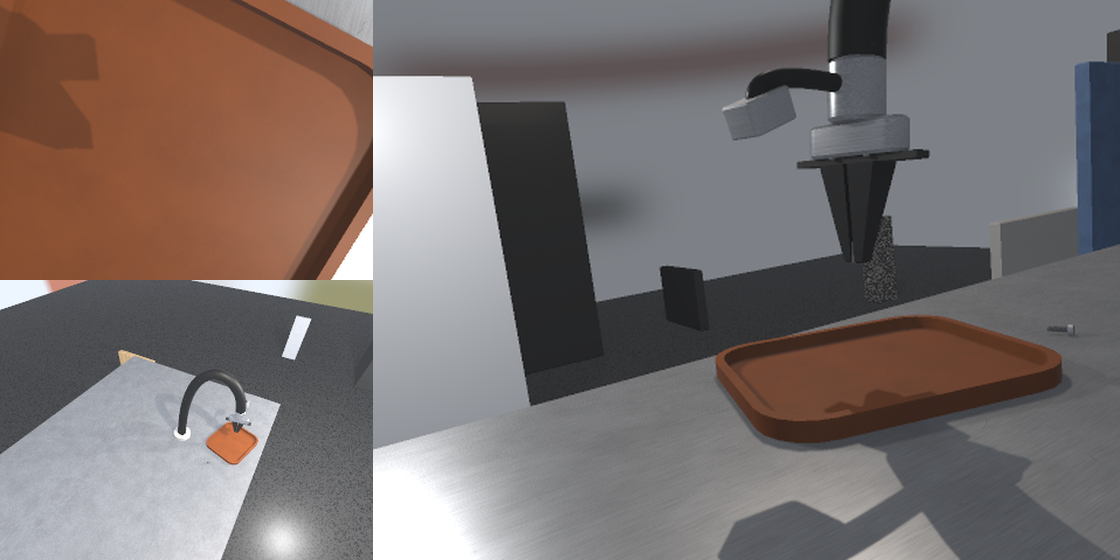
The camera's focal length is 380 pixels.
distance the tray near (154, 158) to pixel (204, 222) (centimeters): 4.4
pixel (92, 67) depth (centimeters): 18.7
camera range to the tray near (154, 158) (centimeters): 19.6
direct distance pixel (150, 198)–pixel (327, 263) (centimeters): 10.1
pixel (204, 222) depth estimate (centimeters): 20.3
